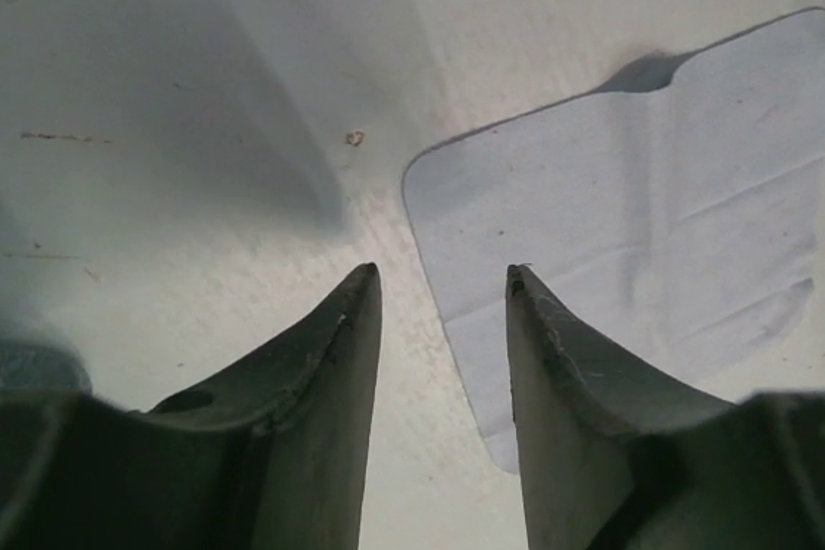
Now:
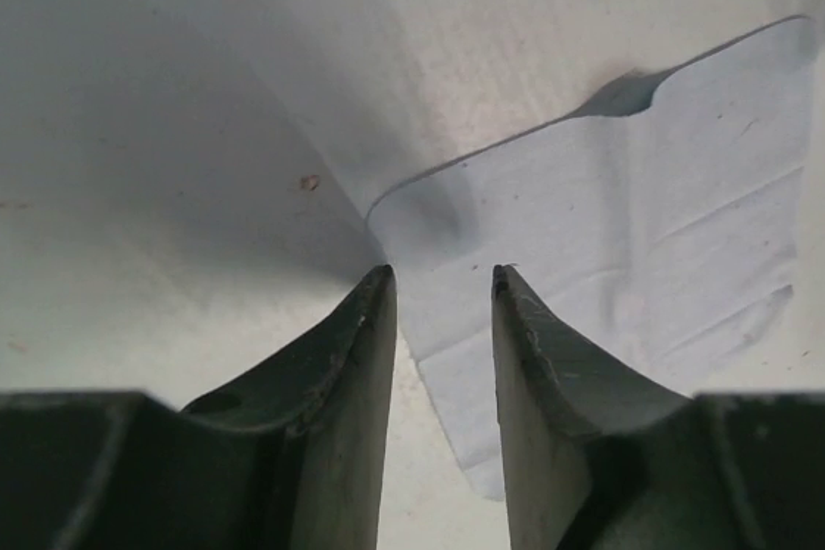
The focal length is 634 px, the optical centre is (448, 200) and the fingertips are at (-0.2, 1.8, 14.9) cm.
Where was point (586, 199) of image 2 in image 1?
[608, 173]
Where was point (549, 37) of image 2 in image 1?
[576, 15]
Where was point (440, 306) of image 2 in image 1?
[467, 268]
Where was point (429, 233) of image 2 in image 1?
[459, 195]
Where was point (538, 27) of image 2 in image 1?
[567, 5]
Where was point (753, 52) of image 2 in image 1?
[772, 40]
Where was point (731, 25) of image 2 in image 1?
[750, 13]
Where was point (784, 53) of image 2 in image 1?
[803, 43]
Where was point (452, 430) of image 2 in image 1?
[474, 395]
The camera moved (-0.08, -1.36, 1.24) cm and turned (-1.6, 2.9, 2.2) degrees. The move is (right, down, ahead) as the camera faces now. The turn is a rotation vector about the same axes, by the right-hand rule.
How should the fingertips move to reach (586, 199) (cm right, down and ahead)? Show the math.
In image 1: (608, 173)
Lens distortion: small
Corrected for the turn = (608, 173) rotated by (1.6, -2.9, -2.2) degrees = (573, 150)
Shift in y = 150 - 199 = -49 px
Pixels from centre = 150 - 200 = -50 px
Depth = (focal length × move down - pixels from centre × move ahead) / shift = (634 × (-1.36) - (-50) × 1.24) / (-49) = (-862.24 - (-62)) / (-49) = -800.24 / (-49) = 16.3 cm
Right of the camera = (x - centre x) × depth / focal length = (586 - 448) × 16.3 / 634 = 3.5 cm
Down from the camera = (y - centre y) × depth / focal length = (199 - 200) × 16.3 / 634 = 0.0 cm
From the fingertips = (right, down, depth) - fingertips = (3.5, 0.0, 16.3) - (-0.2, 1.8, 14.9) = (3.7, -1.8, 1.4) cm
Between the fingers? no
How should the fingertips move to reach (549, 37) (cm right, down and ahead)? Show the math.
In image 1: (576, 15)
Lens distortion: small
Corrected for the turn = (576, 15) rotated by (1.6, -2.9, -2.2) degrees = (536, -7)
Shift in y = -7 - 37 = -44 px
Pixels from centre = -7 - 200 = -207 px
Depth = (focal length × move down - pixels from centre × move ahead) / shift = (634 × (-1.36) - (-207) × 1.24) / (-44) = (-862.24 - (-256.68)) / (-44) = -605.56 / (-44) = 13.8 cm
Right of the camera = (x - centre x) × depth / focal length = (549 - 448) × 13.8 / 634 = 2.2 cm
Down from the camera = (y - centre y) × depth / focal length = (37 - 200) × 13.8 / 634 = -3.5 cm
From the fingertips = (right, down, depth) - fingertips = (2.2, -3.5, 13.8) - (-0.2, 1.8, 14.9) = (2.4, -5.3, -1.1) cm
Between the fingers? no
